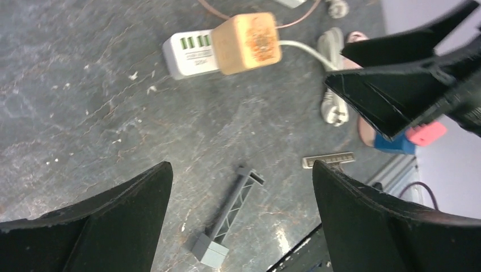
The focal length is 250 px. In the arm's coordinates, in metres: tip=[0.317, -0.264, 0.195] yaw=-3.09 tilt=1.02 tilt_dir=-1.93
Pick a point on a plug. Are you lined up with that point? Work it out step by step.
Plug: pixel (250, 42)
Going straight down, the gripper lands at: (161, 153)
Error right in the picture ≈ 0.068 m
Error up in the picture ≈ 0.121 m
Picture right, in the arm's axes = (cos(yaw), sin(yaw)) = (cos(-3.09), sin(-3.09)) = (-0.999, -0.052)
Picture up, in the arm's axes = (-sin(yaw), cos(yaw)) = (0.052, -0.999)
Move = error right * picture right + error up * picture up = 0.068 * (-0.999, -0.052) + 0.121 * (0.052, -0.999) = (-0.062, -0.124) m
New position = tip + move = (0.317, -0.264) + (-0.062, -0.124) = (0.255, -0.388) m
Distance to move = sqrt((-0.062)^2 + (-0.124)^2) = 0.139 m
Lined up (within 0.02 m)? 0.139 >= 0.02, so no
